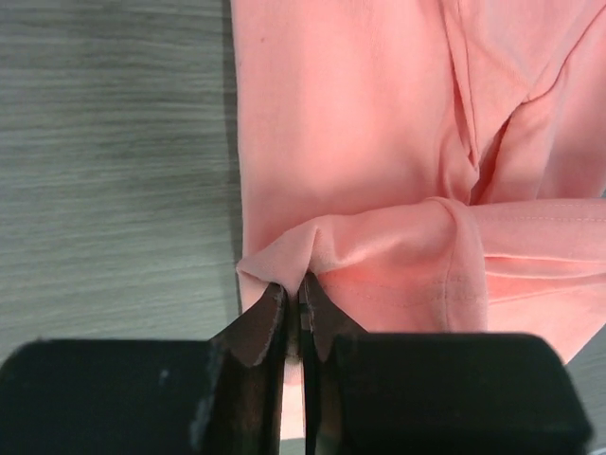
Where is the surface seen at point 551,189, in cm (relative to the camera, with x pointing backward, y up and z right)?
(-18.7, 2.0, 12.6)

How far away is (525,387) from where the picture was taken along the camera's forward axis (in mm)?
32

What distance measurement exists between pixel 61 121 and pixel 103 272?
65 millimetres

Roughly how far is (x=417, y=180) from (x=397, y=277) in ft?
0.151

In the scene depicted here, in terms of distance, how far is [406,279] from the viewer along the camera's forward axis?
0.154 m

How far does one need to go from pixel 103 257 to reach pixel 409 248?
0.129 meters

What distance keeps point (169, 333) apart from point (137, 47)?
0.131 m

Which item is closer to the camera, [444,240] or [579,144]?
[444,240]

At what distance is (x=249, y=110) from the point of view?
0.141 m

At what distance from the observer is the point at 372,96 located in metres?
0.148

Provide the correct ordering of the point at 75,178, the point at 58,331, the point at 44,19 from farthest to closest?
the point at 58,331 > the point at 75,178 > the point at 44,19

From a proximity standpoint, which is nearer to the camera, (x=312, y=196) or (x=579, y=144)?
(x=312, y=196)

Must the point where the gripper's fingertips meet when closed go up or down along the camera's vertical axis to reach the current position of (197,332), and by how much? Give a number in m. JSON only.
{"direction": "down", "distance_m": 0.035}

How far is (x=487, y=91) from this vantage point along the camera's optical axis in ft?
0.487

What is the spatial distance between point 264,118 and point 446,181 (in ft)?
0.285

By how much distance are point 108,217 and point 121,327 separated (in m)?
0.060

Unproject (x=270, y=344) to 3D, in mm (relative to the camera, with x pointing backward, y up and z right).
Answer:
(-75, -23, -7)

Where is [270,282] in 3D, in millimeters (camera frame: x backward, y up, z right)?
(-128, -18, -11)

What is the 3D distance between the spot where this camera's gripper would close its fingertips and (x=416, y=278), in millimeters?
49

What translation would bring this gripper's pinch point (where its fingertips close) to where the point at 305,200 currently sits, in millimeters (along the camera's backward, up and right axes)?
(-10, 31, 4)

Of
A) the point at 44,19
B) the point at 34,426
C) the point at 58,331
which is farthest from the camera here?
the point at 58,331

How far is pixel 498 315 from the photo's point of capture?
185 millimetres

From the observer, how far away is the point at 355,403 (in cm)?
3.5

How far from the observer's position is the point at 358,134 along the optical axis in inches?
6.04

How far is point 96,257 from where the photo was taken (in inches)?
6.21

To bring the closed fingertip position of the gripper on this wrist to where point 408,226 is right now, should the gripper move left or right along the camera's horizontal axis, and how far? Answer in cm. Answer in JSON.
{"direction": "right", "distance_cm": 4.6}
